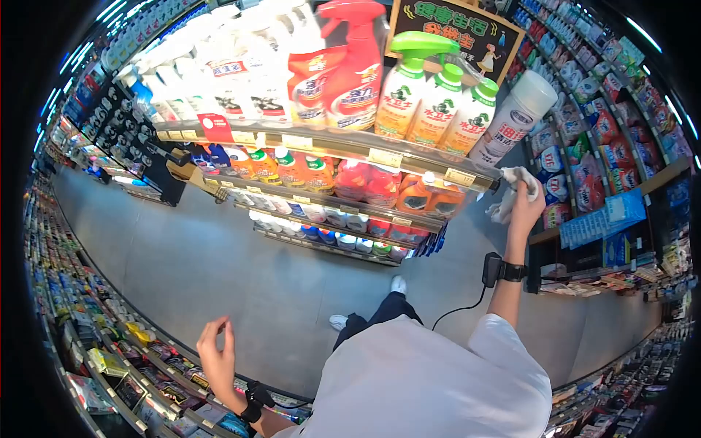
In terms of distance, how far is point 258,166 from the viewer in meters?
0.621

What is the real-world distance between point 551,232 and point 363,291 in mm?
1599

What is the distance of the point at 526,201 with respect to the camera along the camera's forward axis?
363 mm

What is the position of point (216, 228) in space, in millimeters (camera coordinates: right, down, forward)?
(-1152, 30, 1449)

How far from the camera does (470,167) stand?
41.7 cm

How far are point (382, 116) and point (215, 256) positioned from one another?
1.611 metres

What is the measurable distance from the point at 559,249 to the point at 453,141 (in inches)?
62.55

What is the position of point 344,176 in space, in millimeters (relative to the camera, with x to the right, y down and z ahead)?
(-60, -132, 605)

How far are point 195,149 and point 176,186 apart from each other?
1.298 m

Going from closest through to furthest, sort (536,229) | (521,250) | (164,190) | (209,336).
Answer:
(209,336)
(521,250)
(164,190)
(536,229)

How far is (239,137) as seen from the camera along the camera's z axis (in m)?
0.439

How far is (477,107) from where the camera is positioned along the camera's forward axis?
0.930 ft

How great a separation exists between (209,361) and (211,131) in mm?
501

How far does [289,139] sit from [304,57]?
20.0 centimetres

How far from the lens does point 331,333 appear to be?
144.2cm

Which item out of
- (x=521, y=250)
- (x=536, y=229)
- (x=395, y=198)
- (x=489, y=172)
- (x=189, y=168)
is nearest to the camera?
(x=521, y=250)

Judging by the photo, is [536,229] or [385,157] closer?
[385,157]

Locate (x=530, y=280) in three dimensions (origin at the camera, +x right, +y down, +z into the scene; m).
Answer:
(1.398, 0.475, 1.487)

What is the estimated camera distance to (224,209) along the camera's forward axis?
1.532 m

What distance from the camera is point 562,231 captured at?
1169 mm

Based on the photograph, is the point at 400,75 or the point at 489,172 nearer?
the point at 400,75

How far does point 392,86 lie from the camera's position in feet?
0.972
